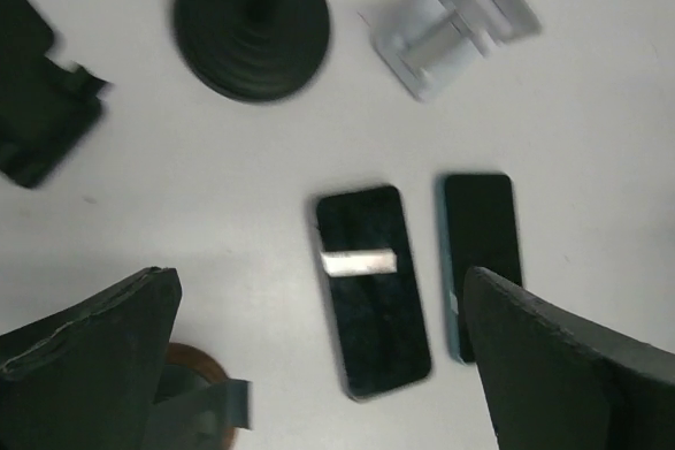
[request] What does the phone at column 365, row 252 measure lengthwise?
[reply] roughly 14.1 cm
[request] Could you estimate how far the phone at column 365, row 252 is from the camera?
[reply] roughly 35.5 cm
